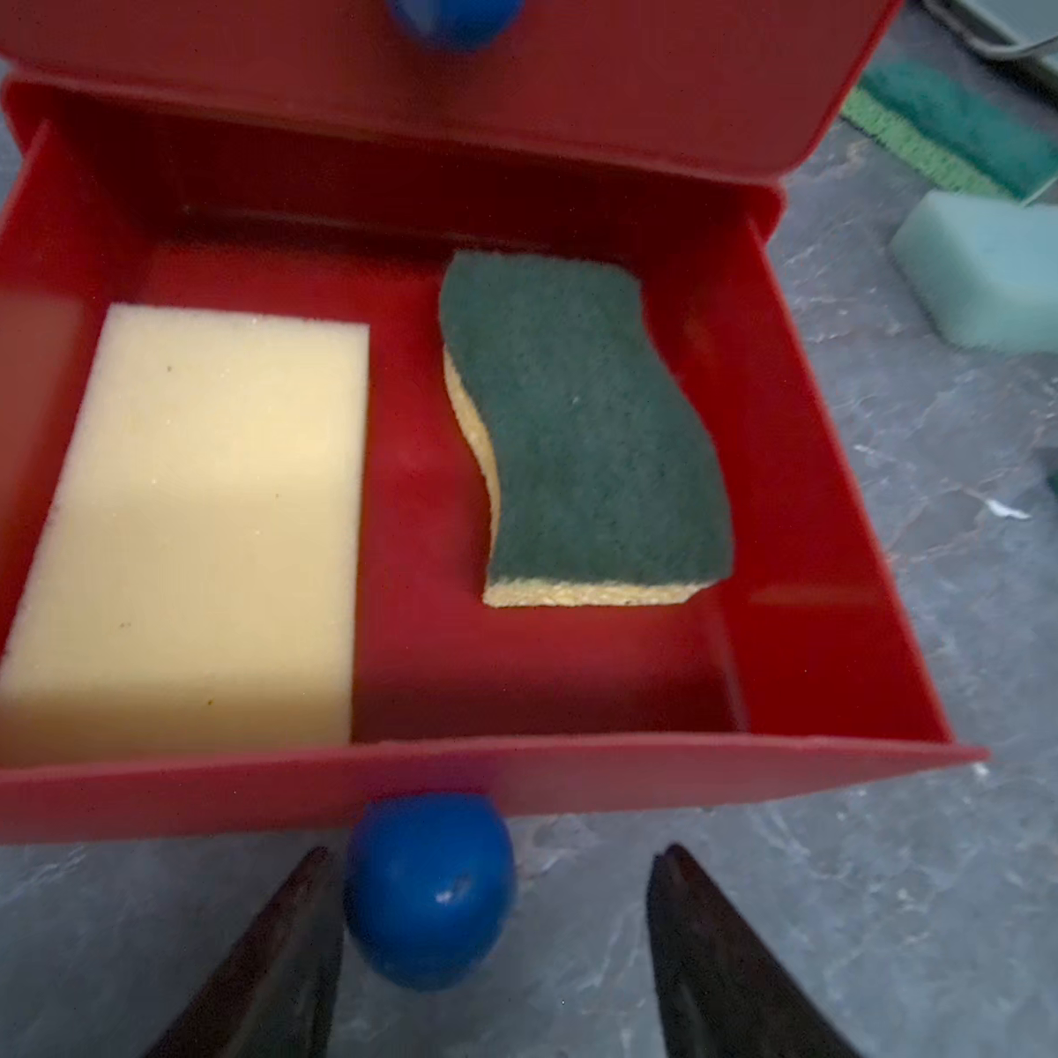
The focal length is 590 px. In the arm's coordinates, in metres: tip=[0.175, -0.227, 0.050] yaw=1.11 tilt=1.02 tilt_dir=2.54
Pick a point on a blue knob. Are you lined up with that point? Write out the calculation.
Blue knob: pixel (429, 872)
Going straight down, the gripper lands at: (487, 869)
Gap right in the image ≈ -0.010 m
Gap up in the image ≈ 0.000 m
Image right, in the arm's axes = (cos(yaw), sin(yaw)) = (cos(1.11), sin(1.11)) = (0.445, 0.896)
Image up, in the arm's axes = (-sin(yaw), cos(yaw)) = (-0.896, 0.445)
Move = gap right * image right + gap up * image up = -0.010 * (0.445, 0.896) + 0.000 * (-0.896, 0.445) = (-0.004, -0.009) m
New position = tip + move = (0.175, -0.227) + (-0.004, -0.009) = (0.171, -0.236) m
Distance to move = sqrt((-0.004)^2 + (-0.009)^2) = 0.010 m
Lined up (within 0.02 m)? 0.010 < 0.02, so yes
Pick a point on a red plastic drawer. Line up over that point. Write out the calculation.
Red plastic drawer: pixel (758, 692)
Going straight down, the gripper lands at: (487, 869)
Gap right in the image ≈ 0.081 m
Gap up in the image ≈ 0.040 m
Image right, in the arm's axes = (cos(yaw), sin(yaw)) = (cos(1.11), sin(1.11)) = (0.445, 0.896)
Image up, in the arm's axes = (-sin(yaw), cos(yaw)) = (-0.896, 0.445)
Move = gap right * image right + gap up * image up = 0.081 * (0.445, 0.896) + 0.040 * (-0.896, 0.445) = (0.000, 0.090) m
New position = tip + move = (0.175, -0.227) + (0.000, 0.090) = (0.175, -0.137) m
Distance to move = sqrt(0.000^2 + 0.090^2) = 0.090 m
Lined up already (within 0.02 m)? 0.090 >= 0.02, so no
